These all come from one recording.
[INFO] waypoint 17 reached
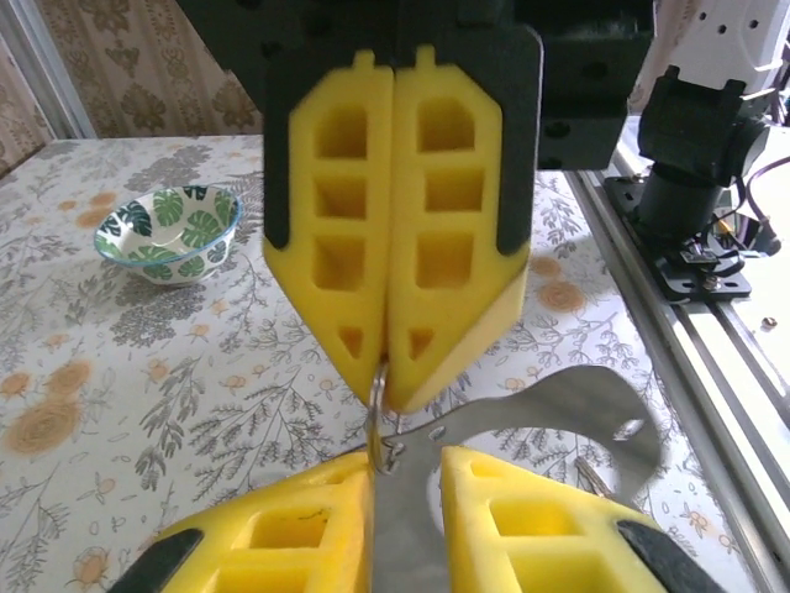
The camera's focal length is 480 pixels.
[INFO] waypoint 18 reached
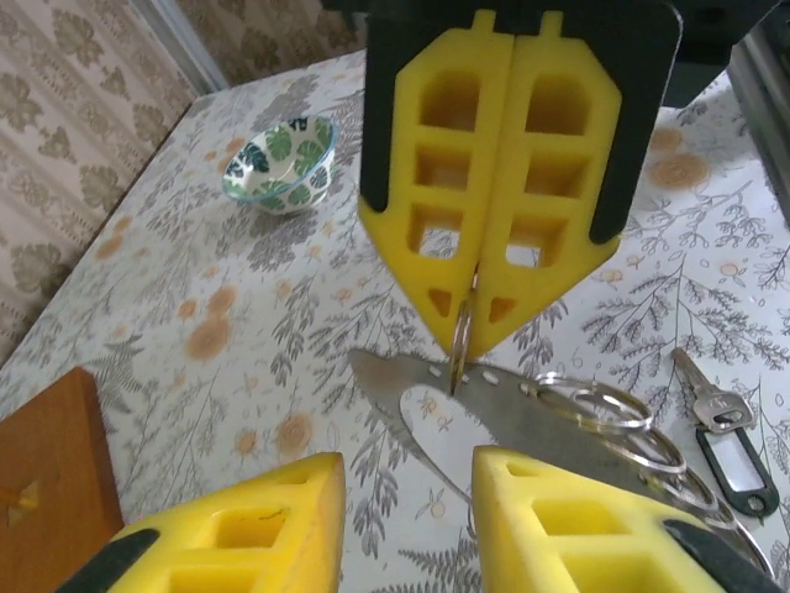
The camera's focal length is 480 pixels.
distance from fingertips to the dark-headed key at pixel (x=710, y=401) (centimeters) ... 22.6
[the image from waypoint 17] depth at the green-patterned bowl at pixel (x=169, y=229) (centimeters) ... 46.4
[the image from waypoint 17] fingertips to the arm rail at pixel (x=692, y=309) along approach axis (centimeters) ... 28.1
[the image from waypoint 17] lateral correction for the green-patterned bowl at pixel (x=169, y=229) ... left
